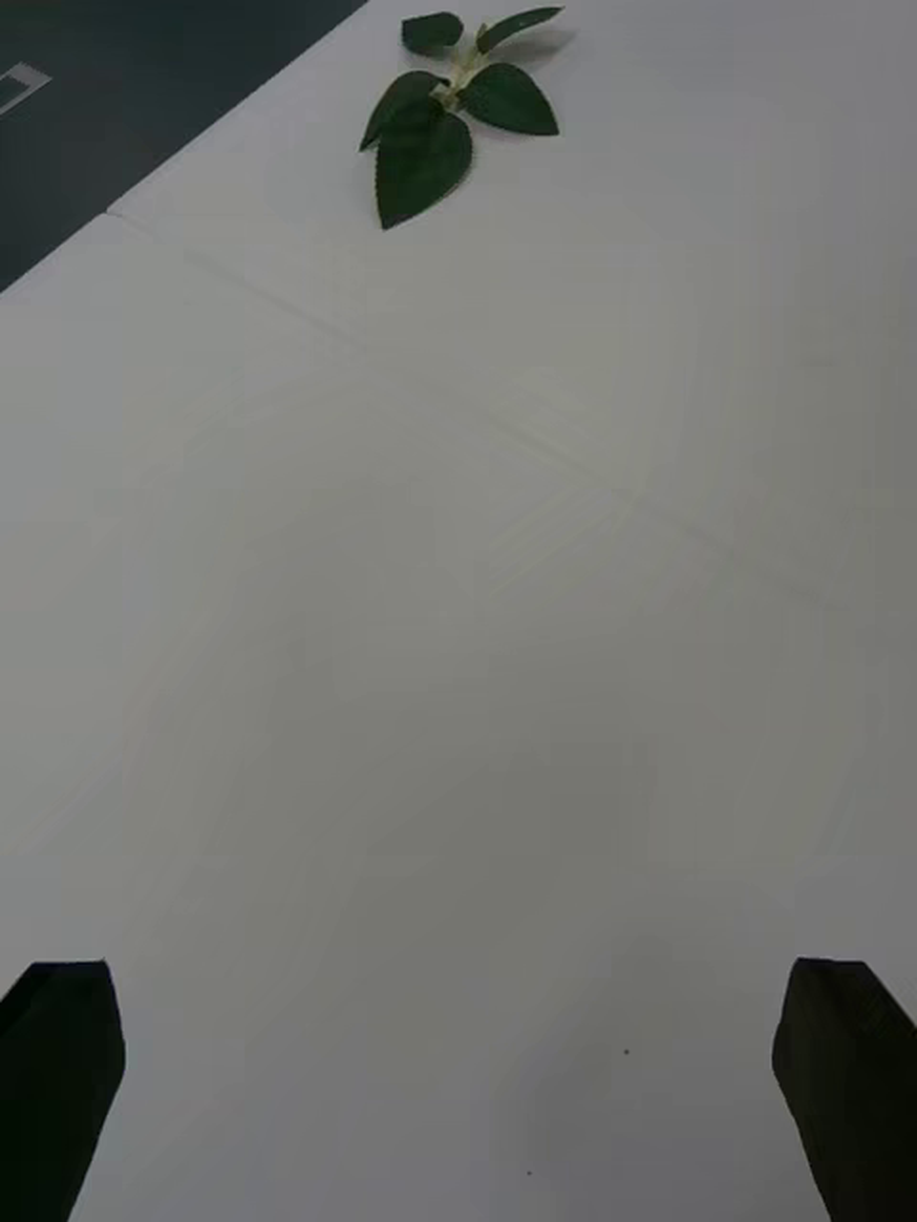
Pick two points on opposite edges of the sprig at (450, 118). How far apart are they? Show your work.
Physical span ≈ 9.0 cm
Endpoints: (370, 123), (553, 113)
Apparent span = √((553 - 370)² + (123 - 113)²) = 183 px
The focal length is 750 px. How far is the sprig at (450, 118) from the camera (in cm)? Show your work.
Depth = focal length × physical span / apparent span = 750 × 9.0 / 183 = 36.9 cm
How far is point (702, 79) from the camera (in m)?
0.358
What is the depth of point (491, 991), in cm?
20.3
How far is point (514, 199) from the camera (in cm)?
33.9
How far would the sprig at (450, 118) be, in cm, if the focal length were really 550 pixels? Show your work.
Depth = focal length × physical span / apparent span = 550 × 9.0 / 183 = 27.0 cm
